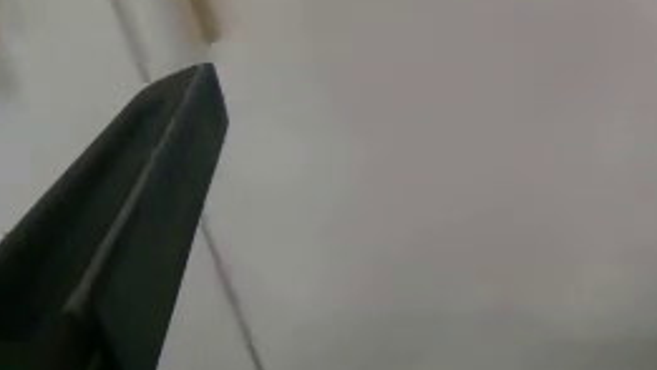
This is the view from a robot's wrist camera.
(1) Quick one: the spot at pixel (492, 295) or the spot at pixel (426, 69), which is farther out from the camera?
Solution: The spot at pixel (492, 295).
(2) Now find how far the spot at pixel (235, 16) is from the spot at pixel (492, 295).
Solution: 0.206 meters.
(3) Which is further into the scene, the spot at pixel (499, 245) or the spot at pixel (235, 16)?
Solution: The spot at pixel (499, 245).
